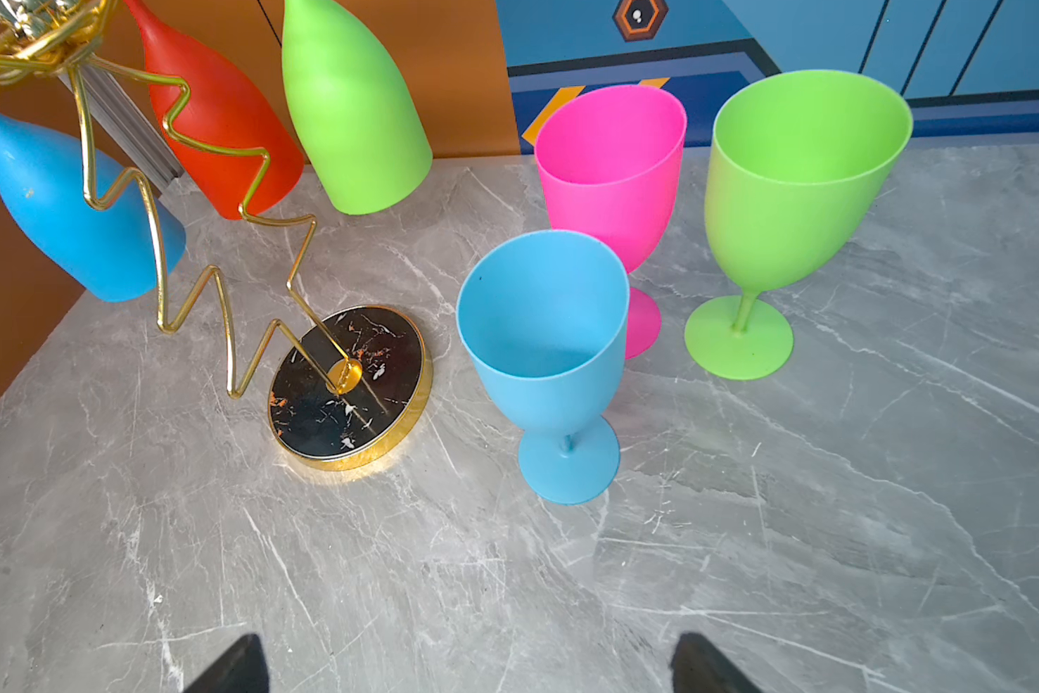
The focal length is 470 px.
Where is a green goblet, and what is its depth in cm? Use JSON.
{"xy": [810, 131], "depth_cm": 26.7}
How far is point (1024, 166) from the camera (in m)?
0.38
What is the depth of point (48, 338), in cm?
63.0
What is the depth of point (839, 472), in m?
0.30
